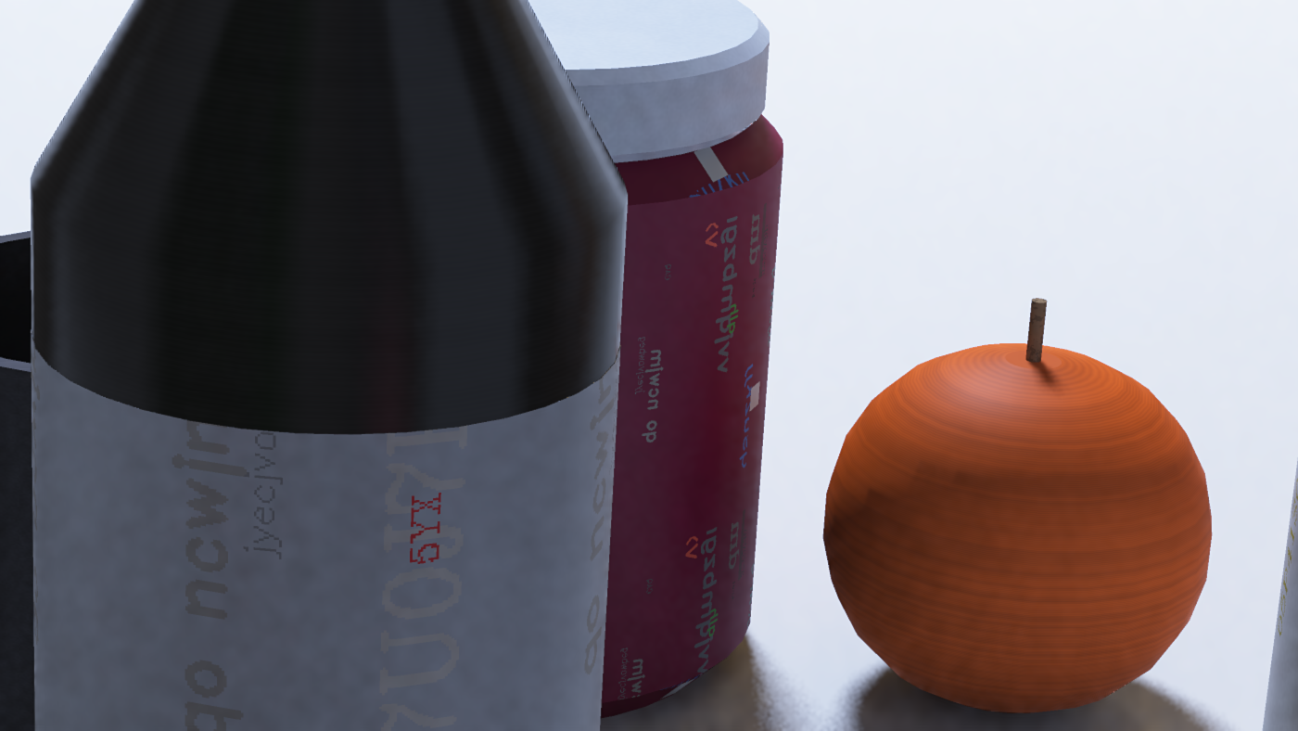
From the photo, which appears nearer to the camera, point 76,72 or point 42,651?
point 42,651

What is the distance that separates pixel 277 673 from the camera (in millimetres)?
347

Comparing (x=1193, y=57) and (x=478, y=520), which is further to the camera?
(x=1193, y=57)

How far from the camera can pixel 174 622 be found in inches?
13.71

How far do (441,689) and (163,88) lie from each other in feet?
0.235

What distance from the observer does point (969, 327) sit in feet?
2.366

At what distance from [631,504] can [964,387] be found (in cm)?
5.7

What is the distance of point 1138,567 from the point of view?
1.658 feet

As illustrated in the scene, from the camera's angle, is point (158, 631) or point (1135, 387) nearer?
point (158, 631)

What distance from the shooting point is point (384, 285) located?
33.4 centimetres

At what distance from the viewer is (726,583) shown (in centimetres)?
52.7

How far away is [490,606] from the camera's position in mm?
352

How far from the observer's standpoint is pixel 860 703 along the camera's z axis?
21.01 inches

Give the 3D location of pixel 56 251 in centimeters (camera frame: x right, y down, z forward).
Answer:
(-6.4, -1.2, 34.7)

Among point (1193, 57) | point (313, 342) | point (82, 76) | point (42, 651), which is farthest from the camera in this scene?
point (1193, 57)

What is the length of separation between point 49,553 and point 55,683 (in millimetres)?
16

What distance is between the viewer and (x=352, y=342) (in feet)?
1.099

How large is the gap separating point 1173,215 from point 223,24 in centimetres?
50.7

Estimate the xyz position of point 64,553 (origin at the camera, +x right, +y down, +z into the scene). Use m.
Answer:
(-0.065, 0.021, 0.357)

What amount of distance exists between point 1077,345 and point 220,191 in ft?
1.326

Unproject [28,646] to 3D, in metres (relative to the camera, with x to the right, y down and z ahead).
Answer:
(-0.086, 0.039, 0.449)

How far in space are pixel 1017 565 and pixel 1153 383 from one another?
0.655ft

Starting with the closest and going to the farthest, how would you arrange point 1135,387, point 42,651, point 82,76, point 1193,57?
point 42,651 → point 1135,387 → point 82,76 → point 1193,57
